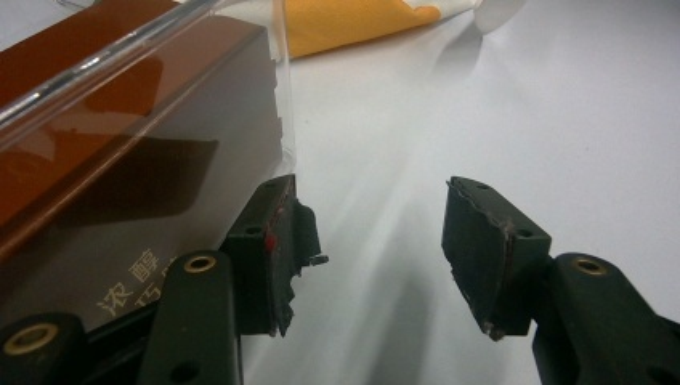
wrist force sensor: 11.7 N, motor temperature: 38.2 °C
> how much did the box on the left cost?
can't tell from a photo.
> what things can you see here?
a black gripper, a brown box with clear plastic, an orange-yellow and white item, and a white surface.
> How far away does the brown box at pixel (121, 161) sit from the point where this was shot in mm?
66 mm
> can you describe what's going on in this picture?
a black two-finger gripper is held open over a plain white surface, with nothing between its fingers. on the left there's a shiny brown box with a clear plastic edge and some chinese characters on it. something orange-yellow and white lies at the top, partly cut off.
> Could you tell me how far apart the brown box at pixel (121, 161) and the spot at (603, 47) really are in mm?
262 mm
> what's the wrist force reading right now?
the wrist force sensor reads 11.7 N.
